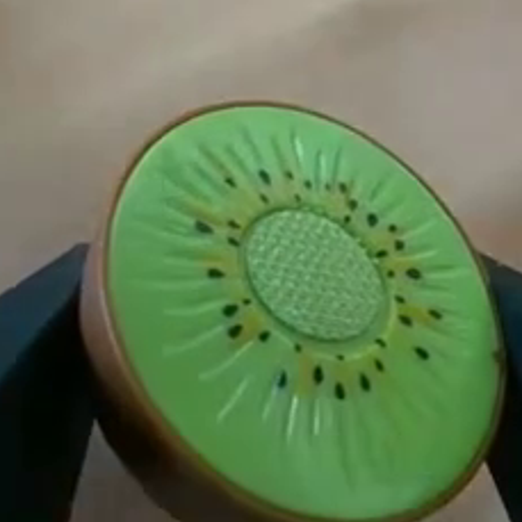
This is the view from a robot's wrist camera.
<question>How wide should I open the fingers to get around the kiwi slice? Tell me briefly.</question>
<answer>About 5 cm.</answer>
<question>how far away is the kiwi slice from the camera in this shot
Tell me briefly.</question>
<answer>It's roughly 8 cm from the lens.</answer>
